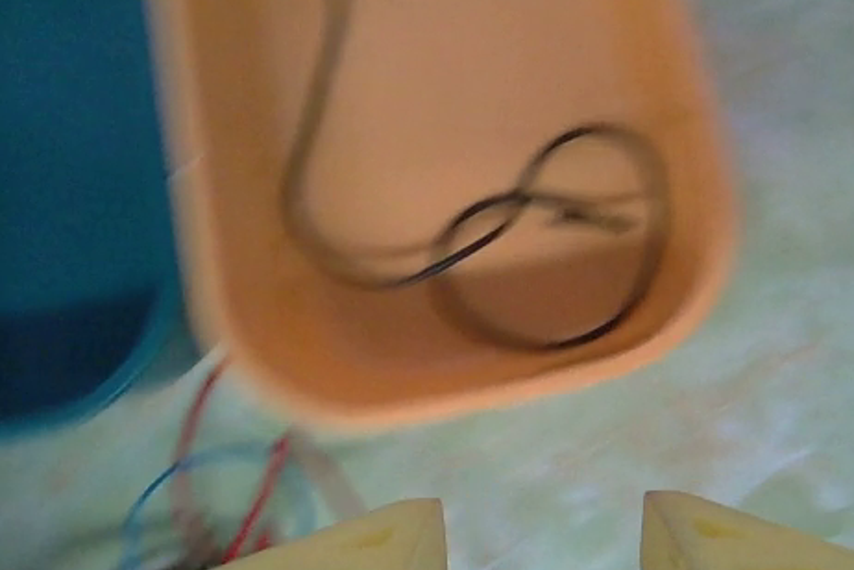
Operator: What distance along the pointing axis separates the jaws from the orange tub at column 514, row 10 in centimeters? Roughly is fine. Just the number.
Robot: 24
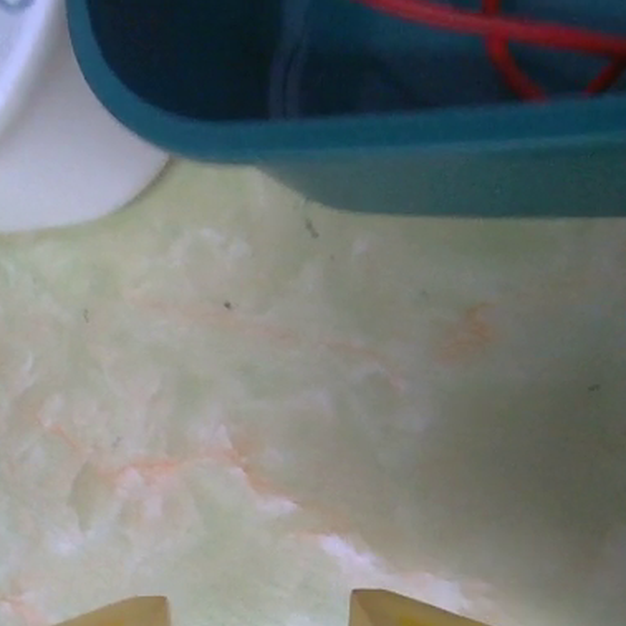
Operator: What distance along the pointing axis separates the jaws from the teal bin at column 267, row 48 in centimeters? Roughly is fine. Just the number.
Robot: 12
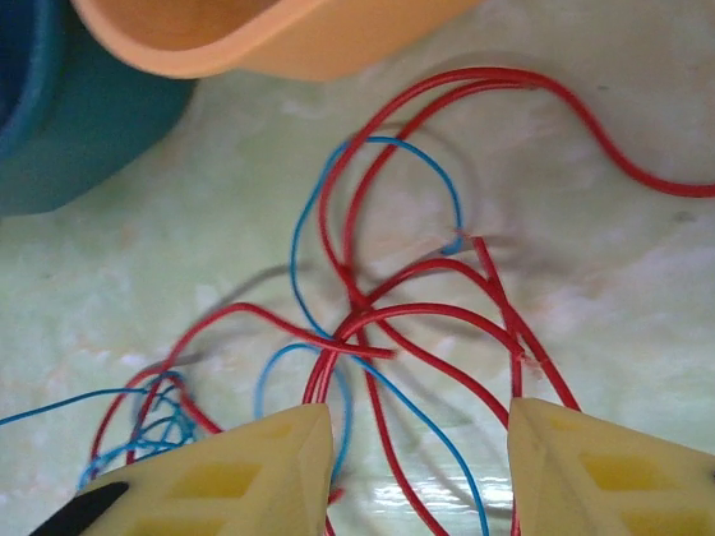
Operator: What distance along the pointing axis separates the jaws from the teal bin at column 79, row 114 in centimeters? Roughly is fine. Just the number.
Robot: 9
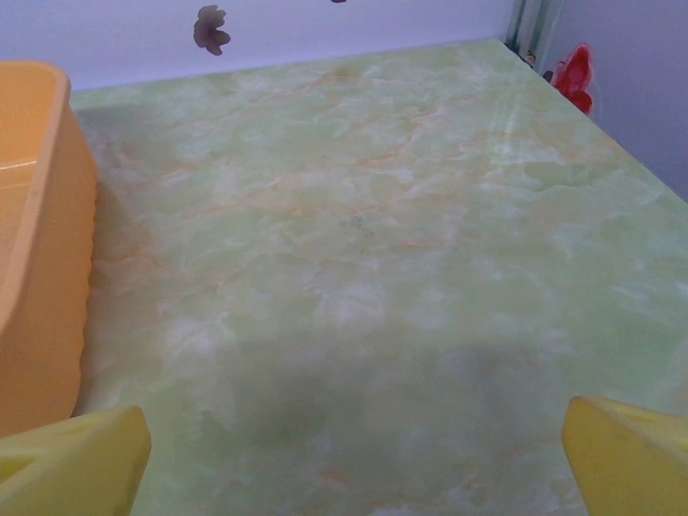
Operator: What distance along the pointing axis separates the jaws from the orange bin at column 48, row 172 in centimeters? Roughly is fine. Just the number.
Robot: 10
